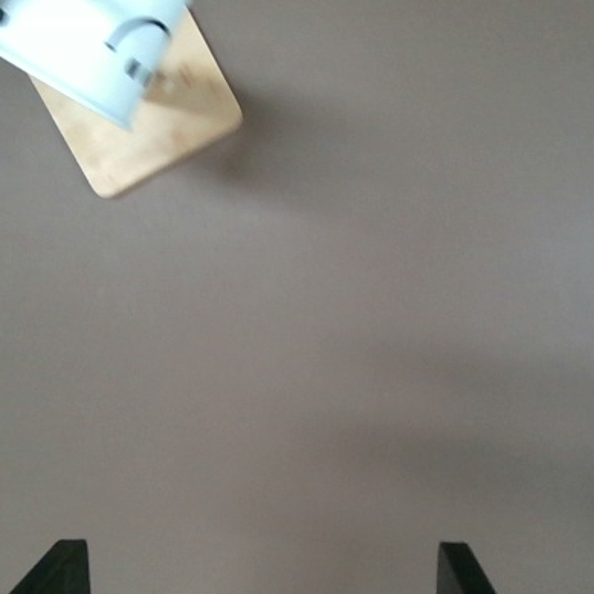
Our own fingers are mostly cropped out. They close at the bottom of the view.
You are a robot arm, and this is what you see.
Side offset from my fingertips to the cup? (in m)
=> left: 0.094
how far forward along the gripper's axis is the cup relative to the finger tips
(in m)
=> 0.144
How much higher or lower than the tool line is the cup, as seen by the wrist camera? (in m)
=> up: 0.205
